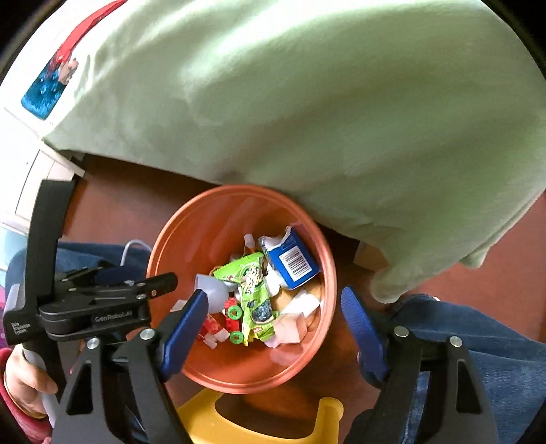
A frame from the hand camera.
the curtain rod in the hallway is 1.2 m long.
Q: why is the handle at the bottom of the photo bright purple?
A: it isn't purple, the handle at the bottom is yellow.
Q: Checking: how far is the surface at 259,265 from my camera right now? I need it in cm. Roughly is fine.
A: Somewhere near 29 centimeters.
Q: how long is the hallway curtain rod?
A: 1.2 m long
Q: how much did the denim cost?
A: i can't tell what the denim cost from a photo.
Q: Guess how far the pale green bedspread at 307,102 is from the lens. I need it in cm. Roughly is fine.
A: 8 centimeters from the camera.
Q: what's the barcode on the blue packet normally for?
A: it's normally scanned to identify the product, like at a checkout.
